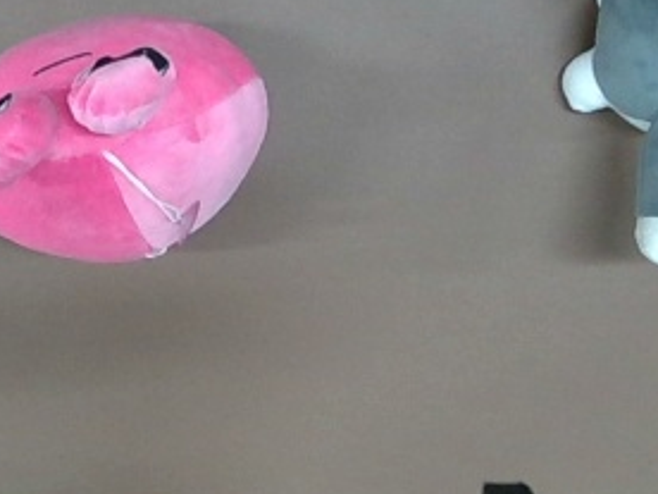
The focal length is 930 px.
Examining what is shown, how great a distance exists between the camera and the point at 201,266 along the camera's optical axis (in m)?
0.652

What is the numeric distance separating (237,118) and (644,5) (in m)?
0.250

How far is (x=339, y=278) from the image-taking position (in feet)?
2.163

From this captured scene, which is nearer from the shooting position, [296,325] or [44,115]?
[44,115]

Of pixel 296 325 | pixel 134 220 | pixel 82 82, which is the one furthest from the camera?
pixel 296 325

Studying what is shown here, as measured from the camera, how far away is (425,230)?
2.144ft

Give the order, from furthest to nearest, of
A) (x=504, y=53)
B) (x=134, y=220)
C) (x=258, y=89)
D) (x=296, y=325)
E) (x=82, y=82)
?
(x=296, y=325) > (x=504, y=53) > (x=258, y=89) > (x=134, y=220) > (x=82, y=82)

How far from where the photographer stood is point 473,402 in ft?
2.253

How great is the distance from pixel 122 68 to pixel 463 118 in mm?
279

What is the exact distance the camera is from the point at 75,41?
497mm

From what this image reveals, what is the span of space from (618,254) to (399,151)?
17.2 cm

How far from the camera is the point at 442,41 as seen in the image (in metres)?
0.622

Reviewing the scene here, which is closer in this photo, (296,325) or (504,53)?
(504,53)

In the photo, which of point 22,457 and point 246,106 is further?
point 22,457

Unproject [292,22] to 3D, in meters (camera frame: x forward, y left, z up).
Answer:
(0.614, 0.025, 0.152)

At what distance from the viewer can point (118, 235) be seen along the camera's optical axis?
522 mm

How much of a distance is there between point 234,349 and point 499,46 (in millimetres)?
281

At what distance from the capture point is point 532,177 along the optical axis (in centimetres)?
64.8

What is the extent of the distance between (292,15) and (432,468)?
0.344 meters

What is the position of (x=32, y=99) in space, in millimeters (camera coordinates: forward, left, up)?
(453, 150, 75)

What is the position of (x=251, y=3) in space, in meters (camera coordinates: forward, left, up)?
(0.609, 0.052, 0.164)

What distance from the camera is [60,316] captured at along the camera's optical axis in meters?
0.656

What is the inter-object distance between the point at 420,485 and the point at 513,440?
7.6 cm
